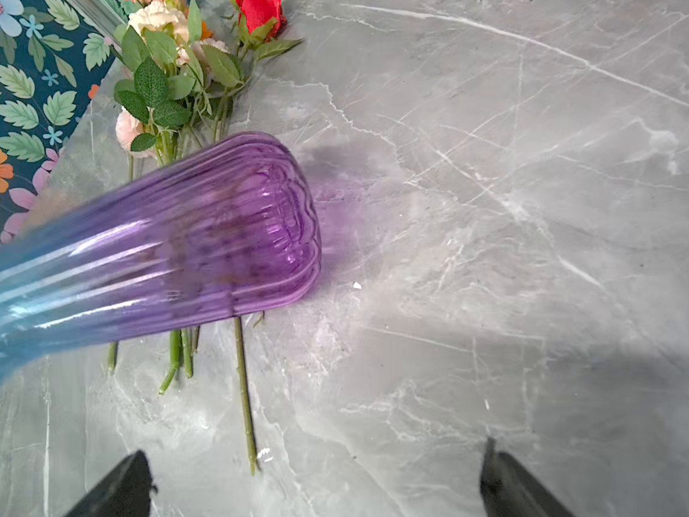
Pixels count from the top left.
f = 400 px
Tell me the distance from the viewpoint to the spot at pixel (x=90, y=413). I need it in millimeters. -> Its depth is about 337mm.
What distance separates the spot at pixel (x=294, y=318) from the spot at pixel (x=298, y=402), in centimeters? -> Around 5.4cm, point to point.
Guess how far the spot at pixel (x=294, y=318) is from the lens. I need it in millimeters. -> The depth is 276mm.
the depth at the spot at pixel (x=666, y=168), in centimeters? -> Somewhere near 20.8cm.
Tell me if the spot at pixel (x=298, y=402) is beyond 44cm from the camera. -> No.
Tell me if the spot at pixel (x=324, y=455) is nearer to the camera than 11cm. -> No.
